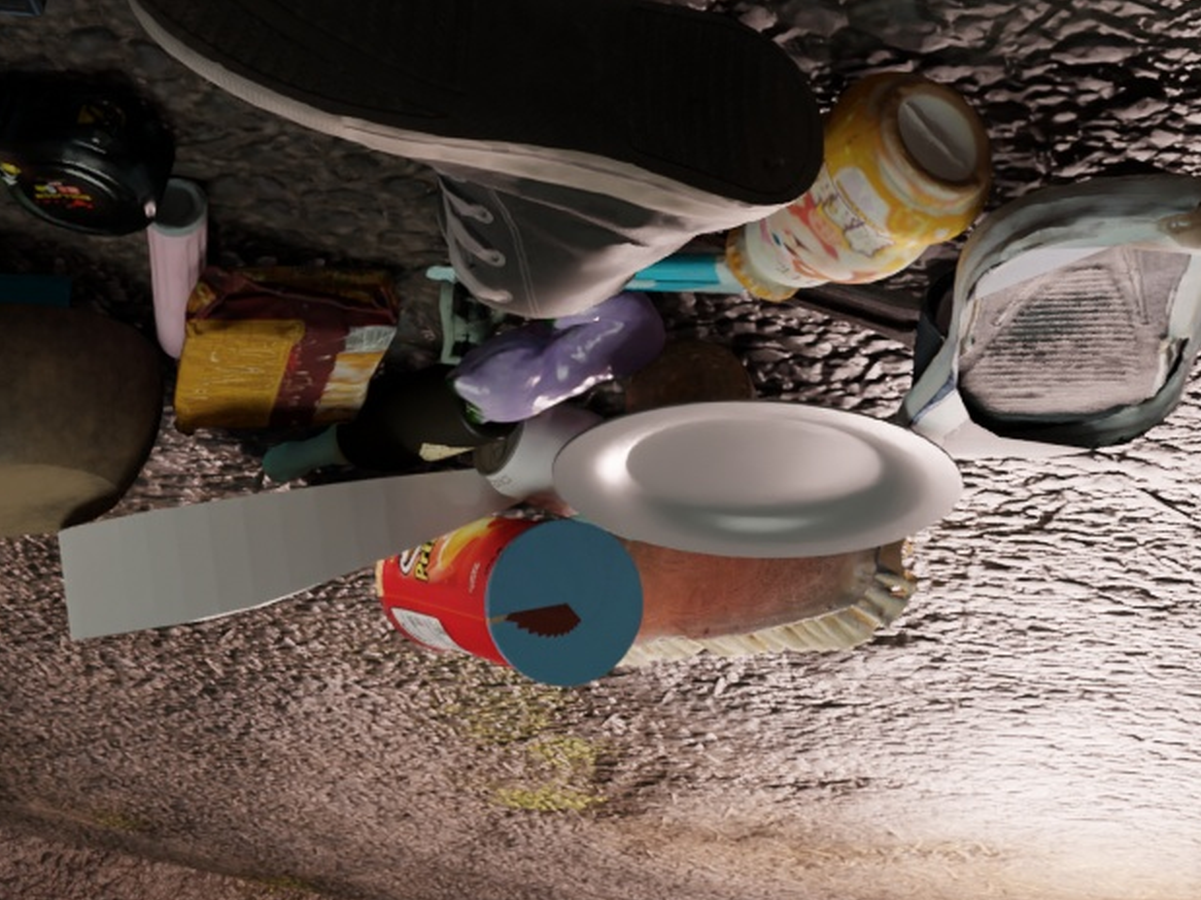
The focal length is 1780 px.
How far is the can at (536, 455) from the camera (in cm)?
91.0
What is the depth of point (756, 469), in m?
0.784
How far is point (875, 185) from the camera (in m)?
0.606
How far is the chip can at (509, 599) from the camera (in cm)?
96.7
